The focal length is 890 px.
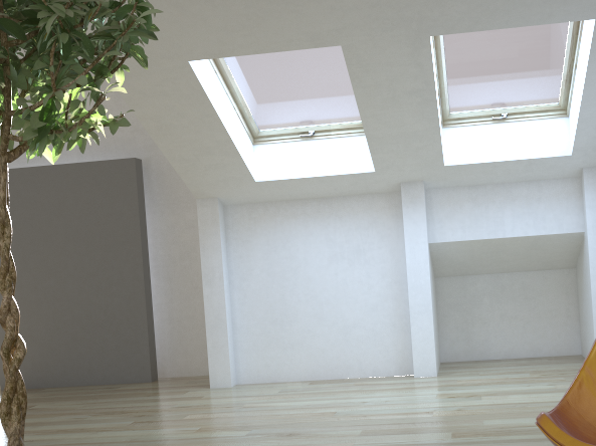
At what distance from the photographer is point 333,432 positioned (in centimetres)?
548

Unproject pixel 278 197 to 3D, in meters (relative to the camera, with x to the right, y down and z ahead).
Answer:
(-0.17, -0.23, 8.11)

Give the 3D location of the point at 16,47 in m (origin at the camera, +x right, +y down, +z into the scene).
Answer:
(-0.70, -0.44, 2.31)

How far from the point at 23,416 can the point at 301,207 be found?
6177 mm

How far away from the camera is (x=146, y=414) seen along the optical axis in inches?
269

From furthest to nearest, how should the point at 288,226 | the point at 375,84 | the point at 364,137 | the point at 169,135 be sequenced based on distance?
the point at 288,226
the point at 364,137
the point at 169,135
the point at 375,84

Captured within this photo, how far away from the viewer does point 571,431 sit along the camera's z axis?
122 inches

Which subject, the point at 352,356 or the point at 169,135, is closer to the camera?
the point at 169,135

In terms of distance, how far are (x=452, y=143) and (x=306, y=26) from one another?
2.20 meters

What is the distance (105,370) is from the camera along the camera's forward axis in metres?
9.01

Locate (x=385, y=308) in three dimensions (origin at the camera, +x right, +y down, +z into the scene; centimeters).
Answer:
(79, 77, 796)

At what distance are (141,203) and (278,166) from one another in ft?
6.31

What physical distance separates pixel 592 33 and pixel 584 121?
1.13 m

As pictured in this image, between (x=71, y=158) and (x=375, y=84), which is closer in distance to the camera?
(x=375, y=84)

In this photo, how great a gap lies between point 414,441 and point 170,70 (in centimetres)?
304

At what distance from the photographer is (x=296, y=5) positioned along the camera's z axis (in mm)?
5601

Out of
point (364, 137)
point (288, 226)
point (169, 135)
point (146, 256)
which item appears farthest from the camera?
point (146, 256)

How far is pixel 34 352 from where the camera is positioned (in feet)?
30.0

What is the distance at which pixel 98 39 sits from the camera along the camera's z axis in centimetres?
190

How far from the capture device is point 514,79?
7.01 m

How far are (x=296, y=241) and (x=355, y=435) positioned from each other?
3.05 meters

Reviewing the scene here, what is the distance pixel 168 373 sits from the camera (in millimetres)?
9206

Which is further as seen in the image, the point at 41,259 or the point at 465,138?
the point at 41,259
